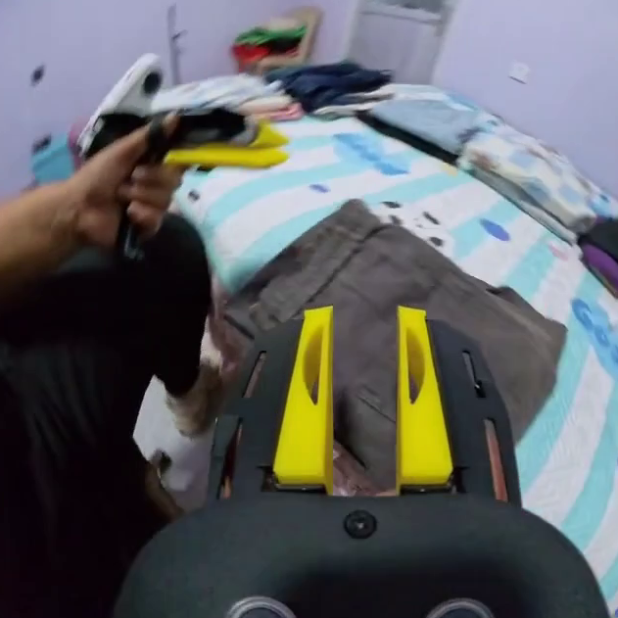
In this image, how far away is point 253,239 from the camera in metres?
0.40

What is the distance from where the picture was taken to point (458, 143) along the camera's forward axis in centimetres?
54.5

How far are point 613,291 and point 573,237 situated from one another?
6.17 inches

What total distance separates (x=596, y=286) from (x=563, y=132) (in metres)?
1.09

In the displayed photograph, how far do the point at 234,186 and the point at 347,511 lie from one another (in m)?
0.52

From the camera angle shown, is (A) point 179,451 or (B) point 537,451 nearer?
(B) point 537,451

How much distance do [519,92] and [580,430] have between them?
1576 millimetres

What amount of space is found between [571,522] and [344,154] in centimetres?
76.0

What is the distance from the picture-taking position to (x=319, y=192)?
471mm

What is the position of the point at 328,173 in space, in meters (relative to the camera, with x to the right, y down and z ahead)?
(0.030, -0.267, 0.512)

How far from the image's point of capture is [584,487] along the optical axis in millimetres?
173

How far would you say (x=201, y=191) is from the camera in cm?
47.9

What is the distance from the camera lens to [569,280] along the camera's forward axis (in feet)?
1.22

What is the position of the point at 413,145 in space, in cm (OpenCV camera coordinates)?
(26.3, -44.7, 63.3)

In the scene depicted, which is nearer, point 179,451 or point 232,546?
point 232,546

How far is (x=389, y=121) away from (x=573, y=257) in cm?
59.3

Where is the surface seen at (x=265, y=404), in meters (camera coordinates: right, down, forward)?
(-0.013, 0.028, 0.079)

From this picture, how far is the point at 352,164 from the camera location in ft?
1.79

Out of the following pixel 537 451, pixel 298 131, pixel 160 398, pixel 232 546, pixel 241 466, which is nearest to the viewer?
pixel 232 546

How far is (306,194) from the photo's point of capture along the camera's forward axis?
18.31 inches

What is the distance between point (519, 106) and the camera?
897 millimetres

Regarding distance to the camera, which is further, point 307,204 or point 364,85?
point 364,85

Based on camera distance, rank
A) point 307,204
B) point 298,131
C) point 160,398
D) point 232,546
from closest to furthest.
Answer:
1. point 232,546
2. point 307,204
3. point 298,131
4. point 160,398
